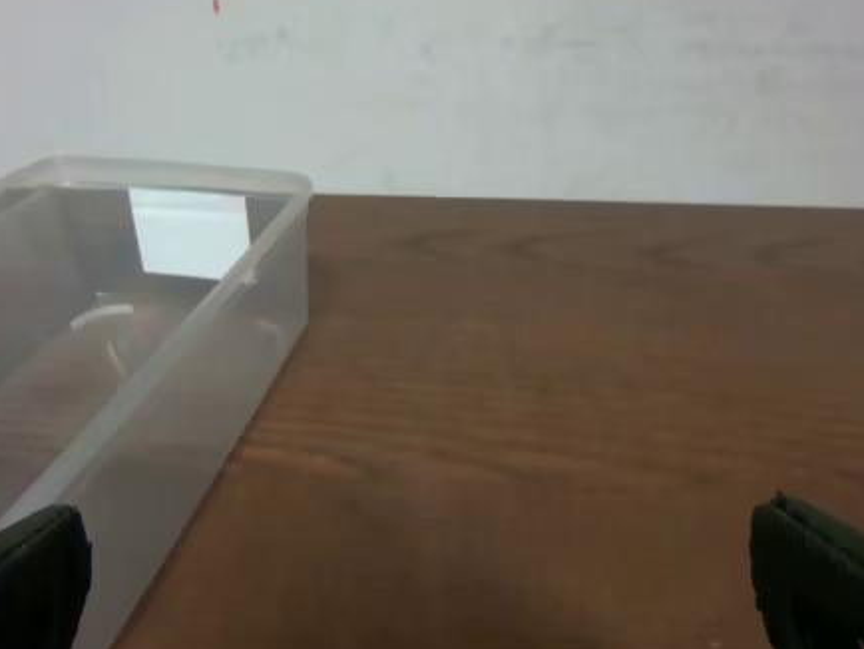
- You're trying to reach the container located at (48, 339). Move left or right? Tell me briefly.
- Left, as far as I can tell.
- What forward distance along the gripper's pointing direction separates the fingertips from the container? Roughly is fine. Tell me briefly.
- About 0.28 meters.
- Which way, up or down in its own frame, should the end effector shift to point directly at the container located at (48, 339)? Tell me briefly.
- Go down.
